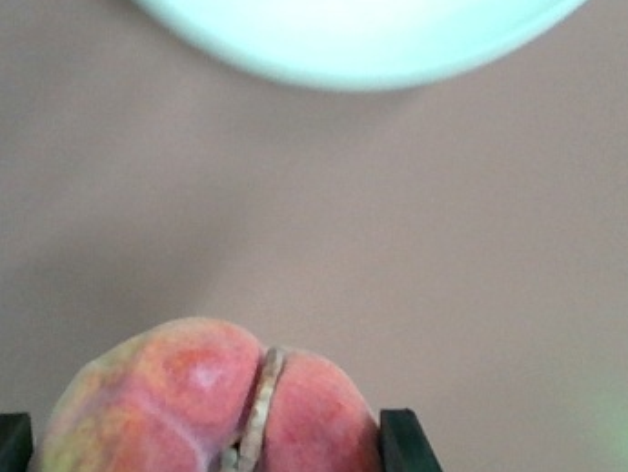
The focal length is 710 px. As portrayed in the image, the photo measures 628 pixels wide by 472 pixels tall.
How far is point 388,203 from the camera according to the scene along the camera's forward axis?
295mm

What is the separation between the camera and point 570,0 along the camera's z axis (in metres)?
0.240

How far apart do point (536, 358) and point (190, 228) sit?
0.686 feet

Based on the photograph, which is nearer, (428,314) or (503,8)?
(503,8)

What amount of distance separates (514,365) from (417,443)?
0.842 ft

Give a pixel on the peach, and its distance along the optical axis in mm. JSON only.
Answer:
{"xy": [212, 467], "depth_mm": 122}

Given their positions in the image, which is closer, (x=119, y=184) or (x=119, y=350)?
(x=119, y=350)

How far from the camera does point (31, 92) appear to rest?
8.67 inches

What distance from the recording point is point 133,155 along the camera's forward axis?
0.804 feet

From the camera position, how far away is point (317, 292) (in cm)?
30.8

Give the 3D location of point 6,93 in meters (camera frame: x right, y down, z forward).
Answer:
(-0.100, -0.046, 0.218)

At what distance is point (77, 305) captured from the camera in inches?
10.69

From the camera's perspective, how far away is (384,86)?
0.800 ft

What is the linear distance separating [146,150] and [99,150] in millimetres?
17

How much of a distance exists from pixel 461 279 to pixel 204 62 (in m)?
0.164

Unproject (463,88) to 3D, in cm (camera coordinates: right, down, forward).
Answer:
(5.8, -5.8, 27.6)

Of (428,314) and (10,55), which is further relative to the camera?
(428,314)

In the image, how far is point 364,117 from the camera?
0.269 m
